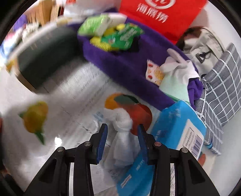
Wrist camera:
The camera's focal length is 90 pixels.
**Which of the knotted white wad located at (122, 120) and the blue tissue pack located at (177, 123) is at the front, depth-wise?**
the blue tissue pack

**how far away is the towel located at (120, 66) from the camera in this shot**
13.2 centimeters

**How far is the point at (138, 92) from where the picture was taken?**
15.2 centimeters

**Of the point at (132, 44) and the point at (136, 133), which has the smaller depth?**
the point at (136, 133)

**Looking at this photo, what's the depth of the point at (112, 32)?**
16.6 centimeters

**Depth of the point at (108, 34) from the viewer?**
15.6 centimeters

**What distance is the point at (131, 110) from the camera at?**
15.0 centimeters

